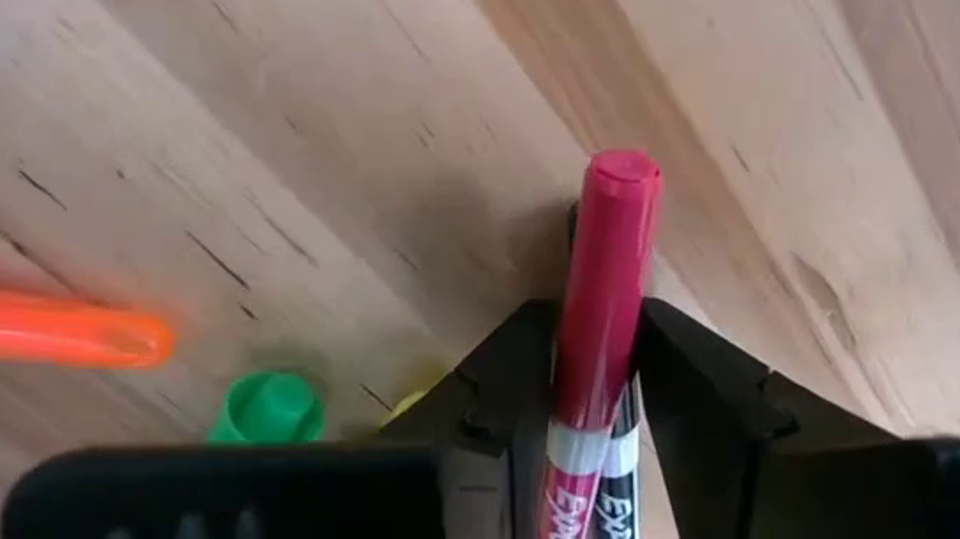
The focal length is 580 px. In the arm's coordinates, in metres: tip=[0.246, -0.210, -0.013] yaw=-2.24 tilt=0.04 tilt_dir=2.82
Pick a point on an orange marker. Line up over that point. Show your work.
Orange marker: at (57, 327)
Going straight down, the gripper lands at: (601, 319)
Offset right in the image ≈ -0.096 m
Offset up in the image ≈ 0.003 m
Image right, in the arm's axes = (cos(yaw), sin(yaw)) = (cos(-2.24), sin(-2.24)) = (-0.620, -0.784)
Image up, in the arm's axes = (-sin(yaw), cos(yaw)) = (0.784, -0.620)
Move = offset right × image right + offset up × image up = -0.096 × (-0.620, -0.784) + 0.003 × (0.784, -0.620) = (0.062, 0.073) m
Target = tip + move = (0.246, -0.210) + (0.062, 0.073) = (0.308, -0.137) m
Length of the move = √(0.062² + 0.073²) = 0.096 m
Lined up already (within 0.02 m)? 0.096 ≥ 0.02, so no
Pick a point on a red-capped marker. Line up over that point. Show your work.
Red-capped marker: at (614, 239)
Going straight down, the gripper lands at: (601, 319)
Offset right in the image ≈ -0.001 m
Offset up in the image ≈ 0.025 m
Image right, in the arm's axes = (cos(yaw), sin(yaw)) = (cos(-2.24), sin(-2.24)) = (-0.620, -0.784)
Image up, in the arm's axes = (-sin(yaw), cos(yaw)) = (0.784, -0.620)
Move = offset right × image right + offset up × image up = -0.001 × (-0.620, -0.784) + 0.025 × (0.784, -0.620) = (0.020, -0.015) m
Target = tip + move = (0.246, -0.210) + (0.020, -0.015) = (0.266, -0.225) m
Length of the move = √(0.020² + (-0.015)²) = 0.025 m
Lined up already (within 0.02 m)? 0.025 ≥ 0.02, so no
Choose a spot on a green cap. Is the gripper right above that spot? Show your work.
Green cap: at (266, 407)
Going straight down, the gripper lands at: (601, 319)
Offset right in the image ≈ -0.063 m
Offset up in the image ≈ -0.015 m
Image right, in the arm's axes = (cos(yaw), sin(yaw)) = (cos(-2.24), sin(-2.24)) = (-0.620, -0.784)
Image up, in the arm's axes = (-sin(yaw), cos(yaw)) = (0.784, -0.620)
Move = offset right × image right + offset up × image up = -0.063 × (-0.620, -0.784) + (-0.015) × (0.784, -0.620) = (0.027, 0.059) m
Target = tip + move = (0.246, -0.210) + (0.027, 0.059) = (0.273, -0.151) m
Length of the move = √(0.027² + 0.059²) = 0.065 m
Lined up (within 0.02 m)? 0.065 ≥ 0.02, so no
